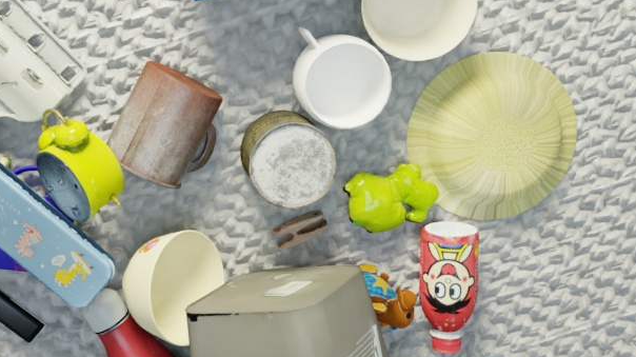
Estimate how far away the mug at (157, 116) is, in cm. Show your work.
Edge pixels: (191, 78), (139, 177)
Physical size: about 11.5 cm
Size in the image = sqrt((191 - 139)^2 + (177 - 78)^2) = 112 px
Focal length: about 970 px
Distance = focal length * physical size / size in the image = 970 * 11.5 / 112 = 99.6 cm
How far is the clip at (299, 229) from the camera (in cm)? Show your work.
Edge pixels: (276, 241), (325, 218)
Physical size: about 5.9 cm
Size in the image = sqrt((325 - 276)^2 + (241 - 218)^2) = 54 px
Distance = focal length * physical size / size in the image = 970 * 5.9 / 54 = 106.0 cm
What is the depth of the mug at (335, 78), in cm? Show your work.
Edge pixels: (341, 34), (341, 129)
Physical size: about 9.7 cm
Size in the image = 129 - 34 = 95 px
Distance = focal length * physical size / size in the image = 970 * 9.7 / 95 = 99.0 cm
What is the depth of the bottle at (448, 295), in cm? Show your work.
Edge pixels: (450, 221), (447, 353)
Physical size: about 14.2 cm
Size in the image = sqrt((450 - 447)^2 + (353 - 221)^2) = 132 px
Distance = focal length * physical size / size in the image = 970 * 14.2 / 132 = 104.3 cm
